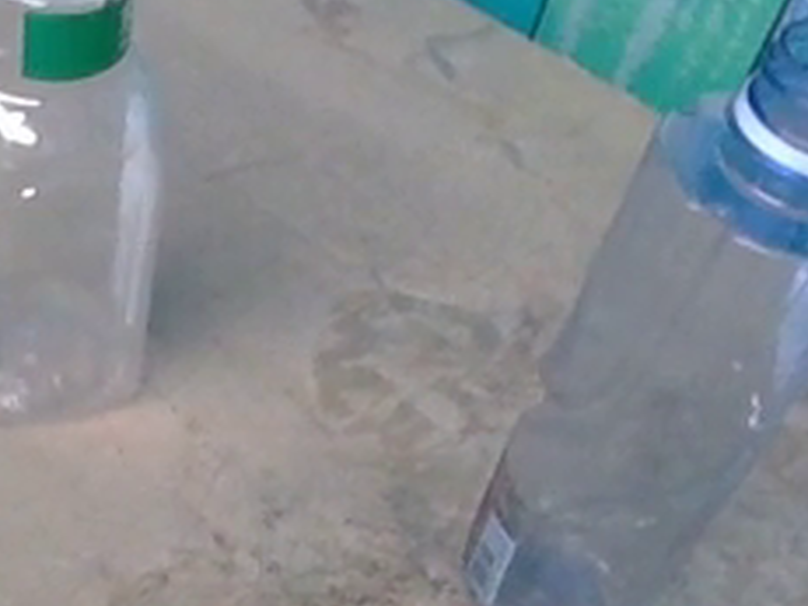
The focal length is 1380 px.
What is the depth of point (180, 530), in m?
0.390
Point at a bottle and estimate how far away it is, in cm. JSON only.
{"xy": [760, 225], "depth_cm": 26.8}
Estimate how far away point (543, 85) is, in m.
0.566
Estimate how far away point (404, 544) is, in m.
0.399
